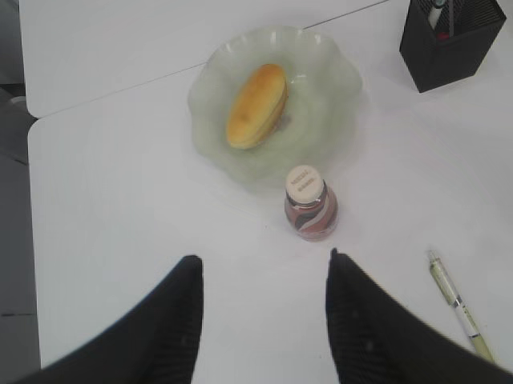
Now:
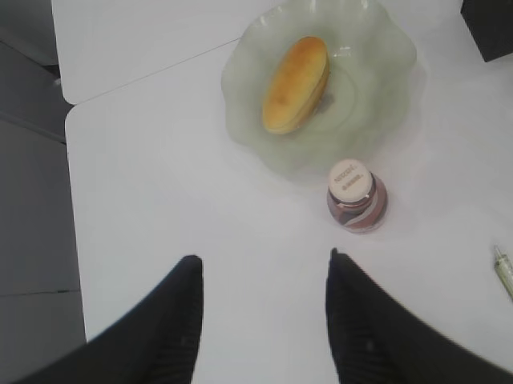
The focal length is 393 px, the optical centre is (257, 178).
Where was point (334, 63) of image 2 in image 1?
[291, 89]
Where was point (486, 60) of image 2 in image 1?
[420, 91]
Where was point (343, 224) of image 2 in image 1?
[298, 229]
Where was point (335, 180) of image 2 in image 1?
[292, 183]
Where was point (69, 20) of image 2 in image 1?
[37, 37]
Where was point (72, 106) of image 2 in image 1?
[36, 119]
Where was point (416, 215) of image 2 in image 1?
[362, 224]
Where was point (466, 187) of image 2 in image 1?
[404, 199]
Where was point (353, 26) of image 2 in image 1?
[308, 57]
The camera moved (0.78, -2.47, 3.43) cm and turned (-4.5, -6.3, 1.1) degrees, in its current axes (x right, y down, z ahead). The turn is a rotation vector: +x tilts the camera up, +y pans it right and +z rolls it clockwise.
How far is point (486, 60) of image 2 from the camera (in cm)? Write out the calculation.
Match in image 1: (420, 91)
Lens distortion: small
Without the rotation = (420, 91) rotated by (4.5, 6.3, -1.1) degrees = (475, 48)
Shift in y = 48 - 60 = -12 px
Pixels from centre = 48 - 178 = -130 px
Depth = (focal length × move down - pixels from centre × move ahead) / shift = (393 × (-2.47) - (-130) × 3.43) / (-12) = (-970.71 - (-445.9)) / (-12) = -524.81 / (-12) = 43.7 cm
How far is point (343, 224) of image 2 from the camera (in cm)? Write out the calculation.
Match in image 1: (298, 229)
Lens distortion: small
Without the rotation = (298, 229) rotated by (4.5, 6.3, -1.1) degrees = (343, 197)
Shift in y = 197 - 224 = -27 px
Pixels from centre = 197 - 178 = 19 px
Depth = (focal length × move down - pixels from centre × move ahead) / shift = (393 × (-2.47) - 19 × 3.43) / (-27) = (-970.71 - 65.17) / (-27) = -1035.88 / (-27) = 38.4 cm
